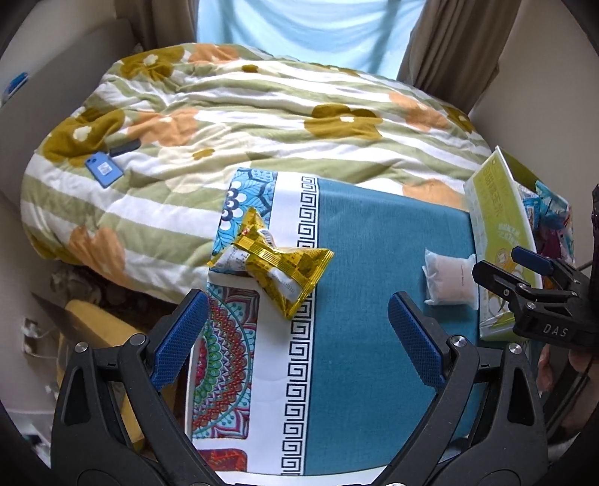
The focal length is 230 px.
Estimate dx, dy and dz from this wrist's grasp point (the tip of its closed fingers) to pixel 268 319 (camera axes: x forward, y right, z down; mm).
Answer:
(110, -34, 66)

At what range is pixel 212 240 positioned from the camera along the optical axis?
0.489m

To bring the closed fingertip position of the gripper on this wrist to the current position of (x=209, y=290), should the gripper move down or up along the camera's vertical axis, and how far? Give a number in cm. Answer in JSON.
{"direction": "down", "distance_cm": 3.6}

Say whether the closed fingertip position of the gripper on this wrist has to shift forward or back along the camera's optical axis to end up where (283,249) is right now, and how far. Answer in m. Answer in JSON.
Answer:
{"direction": "forward", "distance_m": 0.122}

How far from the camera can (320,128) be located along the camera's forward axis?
0.671 m

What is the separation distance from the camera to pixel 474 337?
9.66 inches

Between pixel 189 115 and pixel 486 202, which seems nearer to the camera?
pixel 486 202

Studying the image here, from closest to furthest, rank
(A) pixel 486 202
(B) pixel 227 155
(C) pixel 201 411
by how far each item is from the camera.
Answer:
(C) pixel 201 411 → (A) pixel 486 202 → (B) pixel 227 155

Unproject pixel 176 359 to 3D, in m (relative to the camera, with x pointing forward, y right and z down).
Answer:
(0.072, -0.049, 0.053)

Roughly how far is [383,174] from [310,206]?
1.248 feet

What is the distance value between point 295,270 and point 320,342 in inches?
3.54

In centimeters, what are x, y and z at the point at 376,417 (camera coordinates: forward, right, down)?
(19.2, 9.2, 22.2)

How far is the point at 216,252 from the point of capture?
267mm

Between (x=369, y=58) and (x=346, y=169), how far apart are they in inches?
39.61

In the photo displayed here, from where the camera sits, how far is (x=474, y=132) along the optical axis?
0.866 meters

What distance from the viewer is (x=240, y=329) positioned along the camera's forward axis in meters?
0.231

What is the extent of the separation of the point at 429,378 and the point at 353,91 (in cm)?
96.8

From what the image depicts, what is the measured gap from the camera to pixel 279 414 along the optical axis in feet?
0.618

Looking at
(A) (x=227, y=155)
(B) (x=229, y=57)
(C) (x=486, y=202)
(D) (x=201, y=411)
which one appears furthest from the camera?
(B) (x=229, y=57)

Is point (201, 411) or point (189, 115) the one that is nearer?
point (201, 411)

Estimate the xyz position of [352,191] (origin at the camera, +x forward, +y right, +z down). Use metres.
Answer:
(0.349, 0.082, -0.059)

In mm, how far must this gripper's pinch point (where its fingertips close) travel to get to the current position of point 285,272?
90

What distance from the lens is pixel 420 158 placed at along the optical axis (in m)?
0.663

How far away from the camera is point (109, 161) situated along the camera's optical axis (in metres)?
0.497

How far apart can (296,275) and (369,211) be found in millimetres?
167

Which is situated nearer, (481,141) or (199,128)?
(199,128)

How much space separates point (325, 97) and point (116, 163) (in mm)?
747
